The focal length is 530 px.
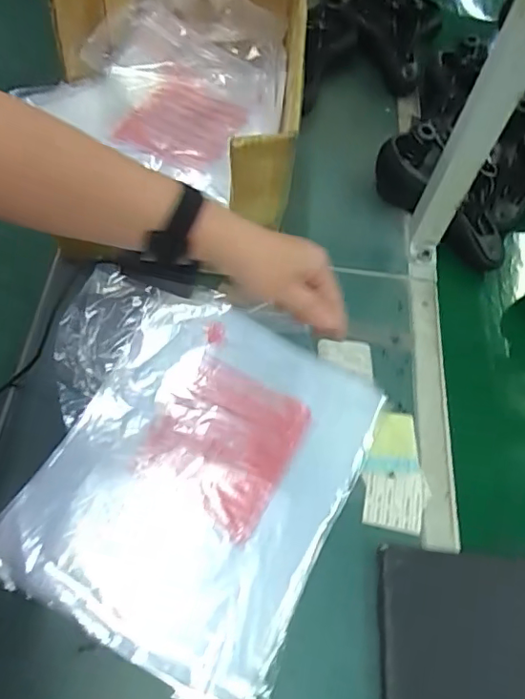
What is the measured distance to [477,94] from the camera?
64.0cm

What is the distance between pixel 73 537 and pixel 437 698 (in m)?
0.40

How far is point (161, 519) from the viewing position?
0.57m

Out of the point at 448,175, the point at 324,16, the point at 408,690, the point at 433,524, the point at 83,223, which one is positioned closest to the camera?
the point at 83,223

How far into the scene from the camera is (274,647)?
513 mm

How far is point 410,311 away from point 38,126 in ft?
1.78

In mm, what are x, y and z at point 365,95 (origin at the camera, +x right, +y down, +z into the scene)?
(181, -449, 969)

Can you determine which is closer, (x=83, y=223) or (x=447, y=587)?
(x=83, y=223)

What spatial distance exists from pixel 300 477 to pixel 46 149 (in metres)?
0.43

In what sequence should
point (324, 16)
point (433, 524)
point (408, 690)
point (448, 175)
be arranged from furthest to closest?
point (324, 16) > point (448, 175) > point (433, 524) > point (408, 690)

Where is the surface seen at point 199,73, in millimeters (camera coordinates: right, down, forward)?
(-102, -434, 856)

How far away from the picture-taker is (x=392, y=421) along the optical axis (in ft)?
2.17

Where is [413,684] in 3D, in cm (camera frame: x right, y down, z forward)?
(14.9, 33.1, 51.2)

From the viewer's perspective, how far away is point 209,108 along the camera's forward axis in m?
0.85

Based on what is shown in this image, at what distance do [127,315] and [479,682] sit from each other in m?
0.56

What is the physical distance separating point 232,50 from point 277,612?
2.570ft

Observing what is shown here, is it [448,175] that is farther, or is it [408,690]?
[448,175]

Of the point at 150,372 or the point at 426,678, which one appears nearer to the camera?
the point at 426,678

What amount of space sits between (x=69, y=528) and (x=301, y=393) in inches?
12.17

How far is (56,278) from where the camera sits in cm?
68.6

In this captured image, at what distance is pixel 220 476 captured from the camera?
601mm

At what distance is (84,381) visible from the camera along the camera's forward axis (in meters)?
0.62

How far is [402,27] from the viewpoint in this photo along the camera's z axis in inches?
38.06
